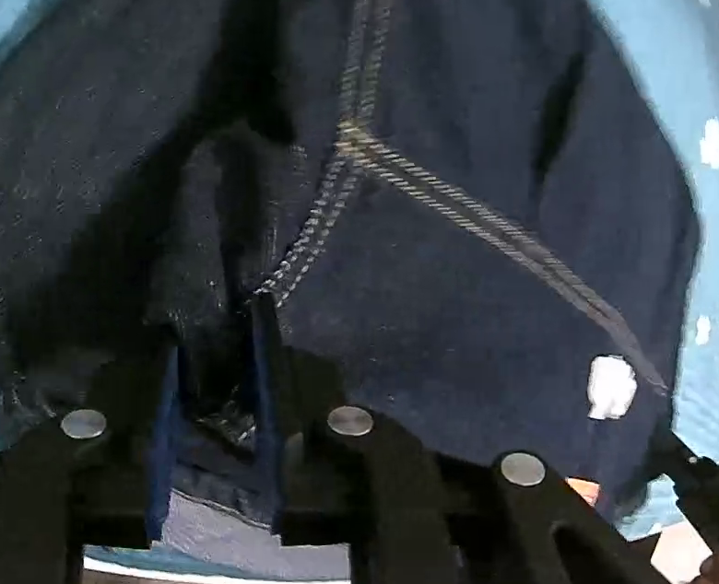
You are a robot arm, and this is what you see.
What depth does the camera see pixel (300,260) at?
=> 15.2 cm
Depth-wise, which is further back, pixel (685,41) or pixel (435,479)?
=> Pixel (685,41)
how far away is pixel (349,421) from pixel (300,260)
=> 7.2 cm
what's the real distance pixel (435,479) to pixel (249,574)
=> 12.9 cm
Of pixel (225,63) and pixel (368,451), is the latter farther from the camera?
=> Nope
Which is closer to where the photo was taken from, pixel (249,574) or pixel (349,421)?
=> Pixel (349,421)
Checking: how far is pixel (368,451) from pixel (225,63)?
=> 11.2 cm
